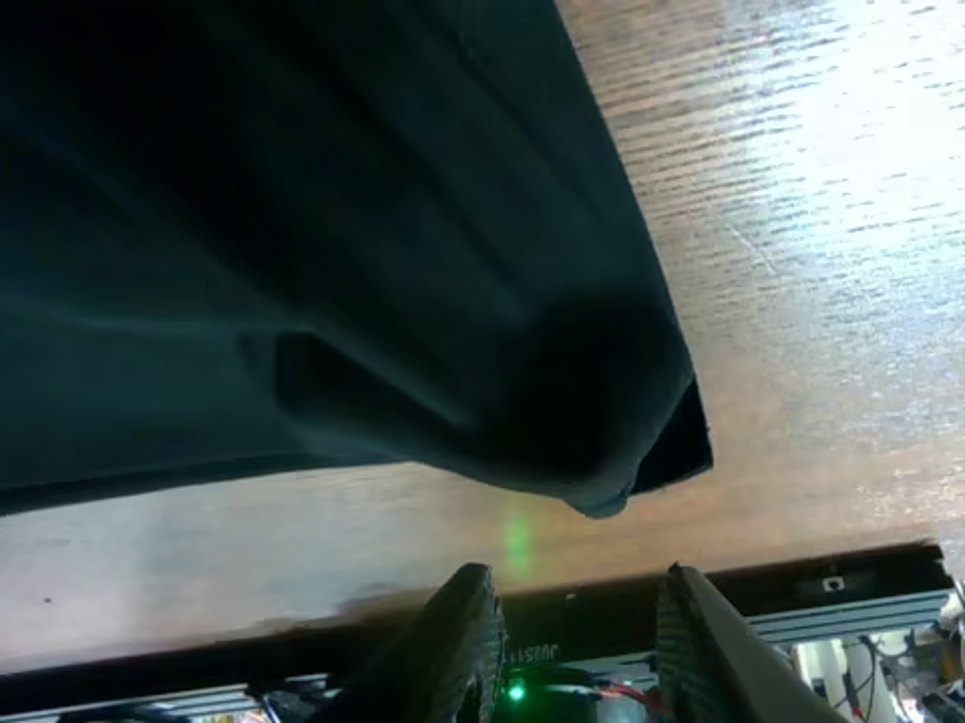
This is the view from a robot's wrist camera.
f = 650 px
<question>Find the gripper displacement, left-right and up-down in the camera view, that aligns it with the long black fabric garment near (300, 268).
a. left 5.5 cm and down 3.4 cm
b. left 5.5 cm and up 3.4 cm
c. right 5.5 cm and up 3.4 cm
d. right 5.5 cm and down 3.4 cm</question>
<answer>b</answer>
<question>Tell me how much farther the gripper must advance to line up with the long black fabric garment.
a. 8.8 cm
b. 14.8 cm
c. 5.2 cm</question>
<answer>c</answer>
